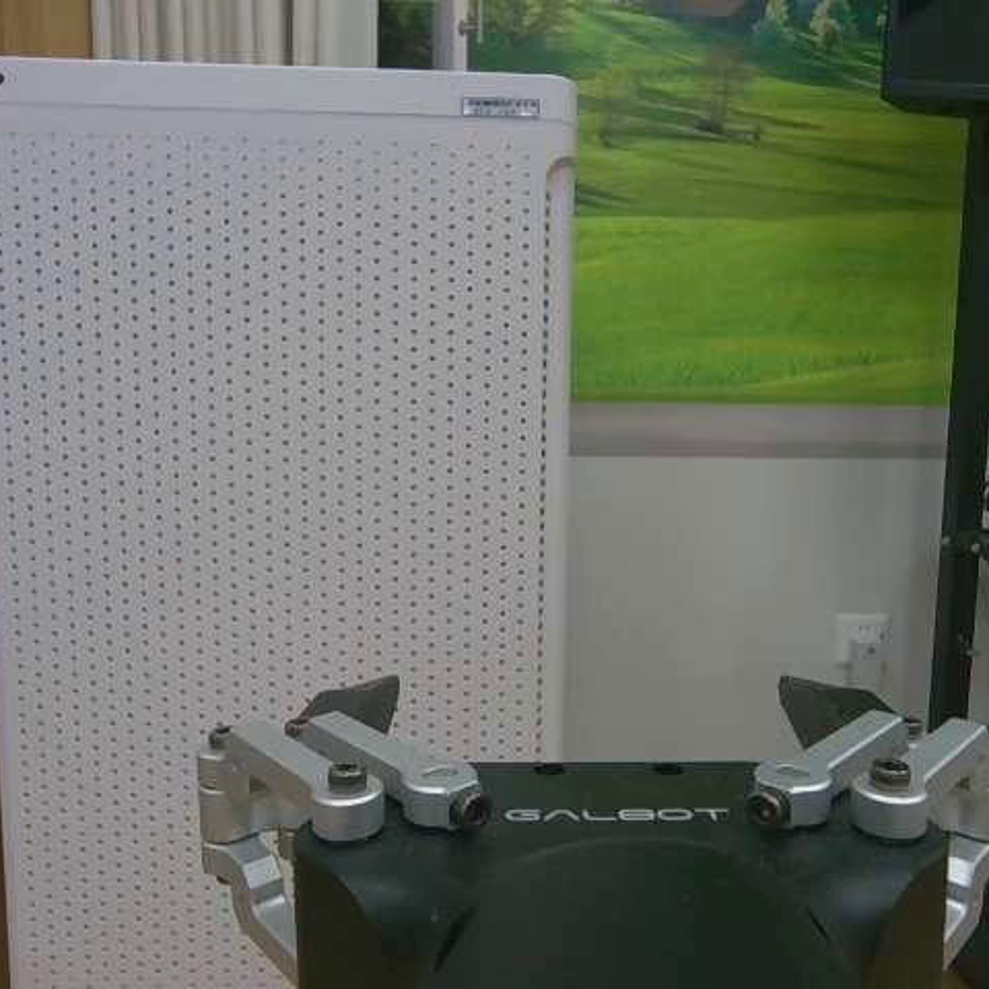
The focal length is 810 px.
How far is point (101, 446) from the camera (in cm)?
75.0
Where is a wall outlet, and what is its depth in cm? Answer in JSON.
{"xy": [860, 633], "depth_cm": 132.2}
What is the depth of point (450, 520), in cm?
76.7
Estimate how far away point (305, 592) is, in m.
0.771
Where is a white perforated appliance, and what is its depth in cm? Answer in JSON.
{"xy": [273, 289], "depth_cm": 73.9}
